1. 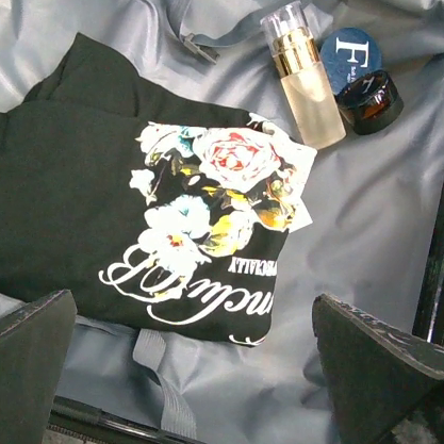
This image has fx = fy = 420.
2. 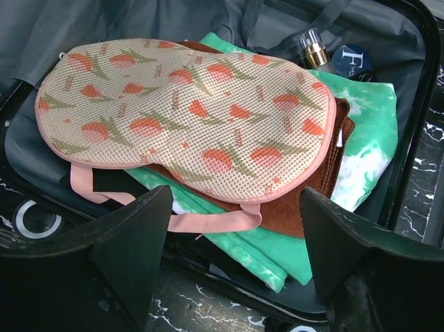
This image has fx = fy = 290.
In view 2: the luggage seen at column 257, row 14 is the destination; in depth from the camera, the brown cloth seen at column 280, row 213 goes farther
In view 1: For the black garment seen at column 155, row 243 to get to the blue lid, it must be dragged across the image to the right.
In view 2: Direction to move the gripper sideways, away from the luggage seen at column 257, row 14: left.
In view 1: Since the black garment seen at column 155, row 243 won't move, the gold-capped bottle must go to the left in the image to meet it.
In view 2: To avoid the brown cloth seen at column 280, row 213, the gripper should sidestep left.
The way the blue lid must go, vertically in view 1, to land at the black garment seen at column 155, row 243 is down.
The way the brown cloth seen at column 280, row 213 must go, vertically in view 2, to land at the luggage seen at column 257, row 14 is up.
